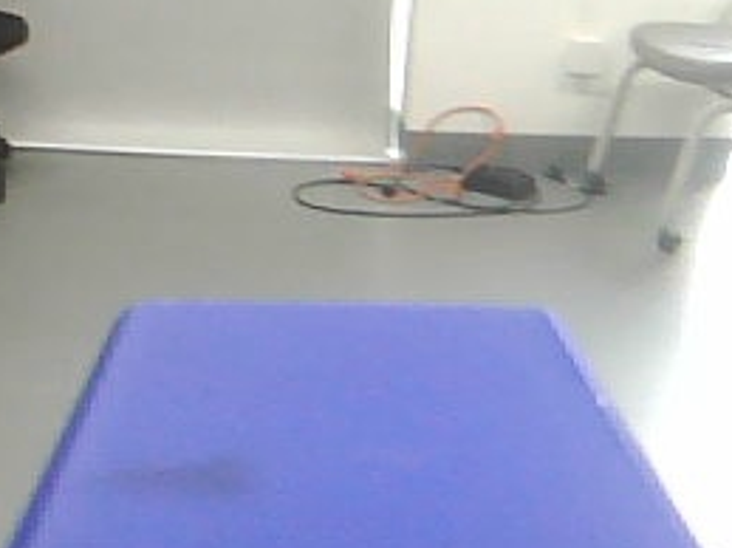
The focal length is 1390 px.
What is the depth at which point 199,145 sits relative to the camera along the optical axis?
3577 mm

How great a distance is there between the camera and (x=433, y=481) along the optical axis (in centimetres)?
9.1

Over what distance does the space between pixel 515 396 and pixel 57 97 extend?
3529 millimetres

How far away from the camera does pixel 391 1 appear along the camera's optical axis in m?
3.494

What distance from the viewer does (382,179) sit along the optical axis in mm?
3461

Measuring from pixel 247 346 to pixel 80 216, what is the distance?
10.092 ft

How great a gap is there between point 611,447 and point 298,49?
3.471 meters

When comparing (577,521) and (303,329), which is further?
(303,329)

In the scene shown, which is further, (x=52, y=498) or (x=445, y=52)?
(x=445, y=52)

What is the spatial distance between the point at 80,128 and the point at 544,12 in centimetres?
117.9

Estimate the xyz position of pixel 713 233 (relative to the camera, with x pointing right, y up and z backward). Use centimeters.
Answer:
(78.9, 9.0, -325.6)

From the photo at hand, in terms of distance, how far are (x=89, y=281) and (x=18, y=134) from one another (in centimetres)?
88.8

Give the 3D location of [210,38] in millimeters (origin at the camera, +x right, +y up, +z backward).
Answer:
(-384, 579, -3493)

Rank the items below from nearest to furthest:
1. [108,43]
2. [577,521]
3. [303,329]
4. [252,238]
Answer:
[577,521]
[303,329]
[252,238]
[108,43]

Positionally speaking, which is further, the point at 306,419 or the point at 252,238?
the point at 252,238

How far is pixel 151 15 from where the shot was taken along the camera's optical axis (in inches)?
136.60

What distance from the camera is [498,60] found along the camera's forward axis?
3.513 m

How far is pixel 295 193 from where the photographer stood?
3.348 metres

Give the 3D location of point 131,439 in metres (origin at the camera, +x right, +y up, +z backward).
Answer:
(-0.016, -0.011, -0.095)

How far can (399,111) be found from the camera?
11.664 feet

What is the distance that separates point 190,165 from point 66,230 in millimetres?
542

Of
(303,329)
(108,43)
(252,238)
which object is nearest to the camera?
(303,329)

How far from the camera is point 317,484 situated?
0.090m
